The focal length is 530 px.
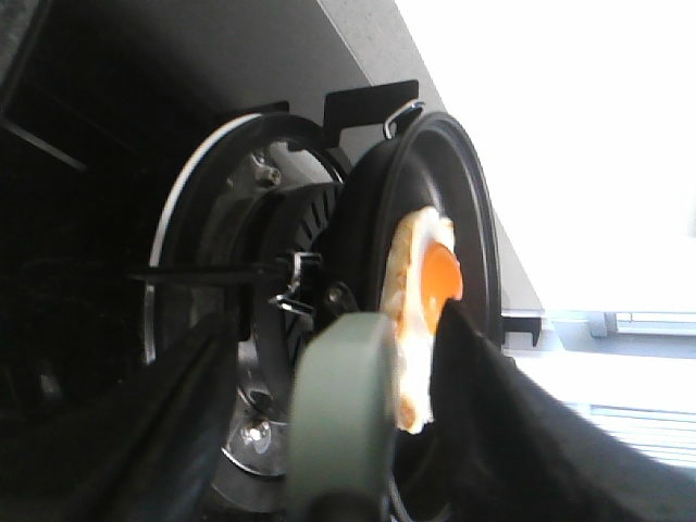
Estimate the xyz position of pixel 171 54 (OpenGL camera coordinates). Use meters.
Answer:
(-0.071, 0.072, -0.213)

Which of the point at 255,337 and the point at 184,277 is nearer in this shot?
the point at 184,277

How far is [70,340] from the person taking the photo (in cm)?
16.7

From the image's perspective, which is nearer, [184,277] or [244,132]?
[184,277]

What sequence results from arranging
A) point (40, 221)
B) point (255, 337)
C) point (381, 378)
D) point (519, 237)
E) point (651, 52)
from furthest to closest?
point (519, 237) → point (651, 52) → point (255, 337) → point (40, 221) → point (381, 378)

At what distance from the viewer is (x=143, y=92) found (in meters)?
0.198

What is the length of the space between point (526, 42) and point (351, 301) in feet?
1.230

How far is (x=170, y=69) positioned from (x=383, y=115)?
99 mm

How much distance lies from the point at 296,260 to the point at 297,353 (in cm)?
7.3

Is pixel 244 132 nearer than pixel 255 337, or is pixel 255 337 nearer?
pixel 255 337

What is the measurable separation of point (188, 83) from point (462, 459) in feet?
0.601

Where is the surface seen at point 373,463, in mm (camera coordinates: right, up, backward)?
(4, -36, -84)

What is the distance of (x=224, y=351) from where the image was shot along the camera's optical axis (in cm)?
10.5

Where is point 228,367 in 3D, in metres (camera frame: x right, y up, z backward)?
(-0.024, -0.026, -0.109)

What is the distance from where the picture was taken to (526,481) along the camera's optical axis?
0.249 feet

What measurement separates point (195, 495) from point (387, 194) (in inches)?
4.04

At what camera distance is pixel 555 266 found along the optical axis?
96.4 cm

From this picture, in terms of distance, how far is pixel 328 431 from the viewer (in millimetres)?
80

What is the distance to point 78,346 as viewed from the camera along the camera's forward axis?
0.556 ft

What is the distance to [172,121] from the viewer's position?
21.1 cm

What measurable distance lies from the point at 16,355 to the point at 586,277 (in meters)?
1.002

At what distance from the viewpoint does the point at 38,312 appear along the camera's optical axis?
0.159 metres

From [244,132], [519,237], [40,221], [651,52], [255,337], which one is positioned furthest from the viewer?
[519,237]
